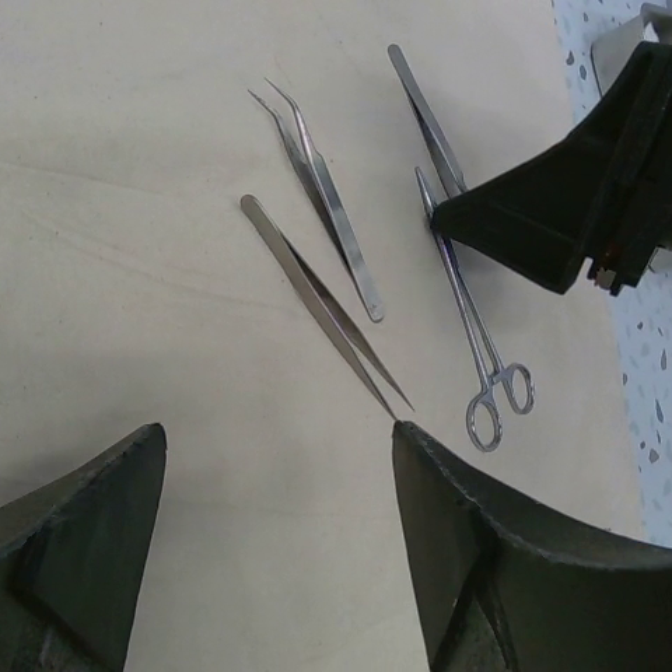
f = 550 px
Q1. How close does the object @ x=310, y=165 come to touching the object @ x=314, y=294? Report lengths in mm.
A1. 14

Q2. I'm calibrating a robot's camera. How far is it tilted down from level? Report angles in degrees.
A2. 48

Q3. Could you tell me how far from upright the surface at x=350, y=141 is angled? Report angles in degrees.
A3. 90

